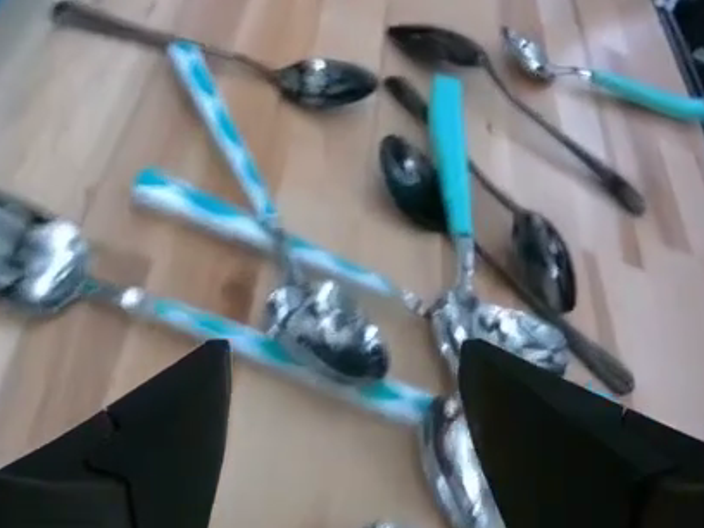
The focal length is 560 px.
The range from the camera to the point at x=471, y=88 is 37.6 cm.
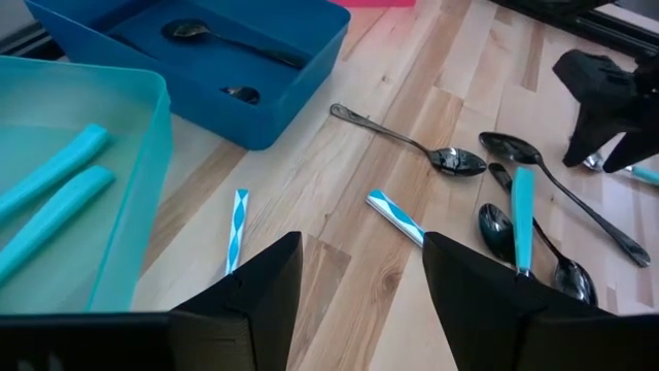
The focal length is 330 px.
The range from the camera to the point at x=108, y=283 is 18.8 cm.
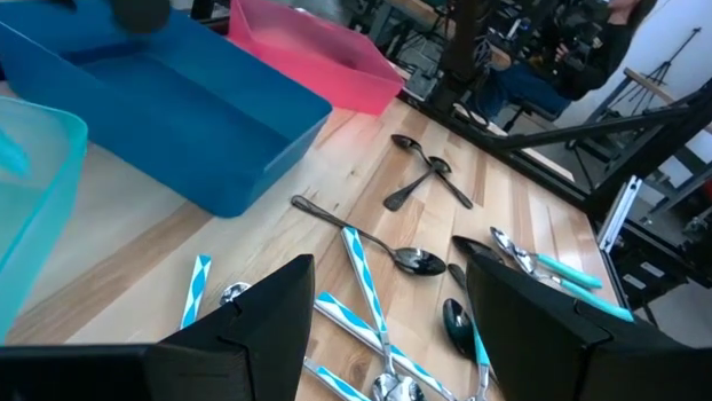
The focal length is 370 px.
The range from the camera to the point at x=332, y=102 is 57.6 cm.
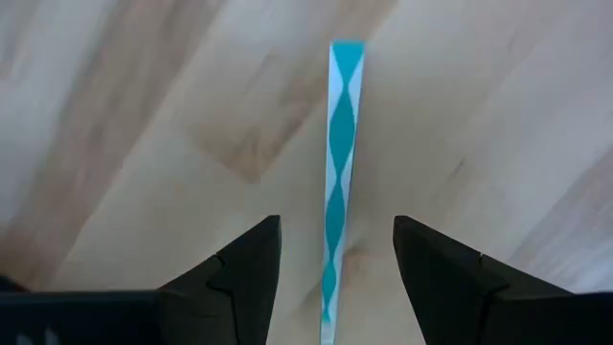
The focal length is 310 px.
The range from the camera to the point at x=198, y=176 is 11.8 cm.
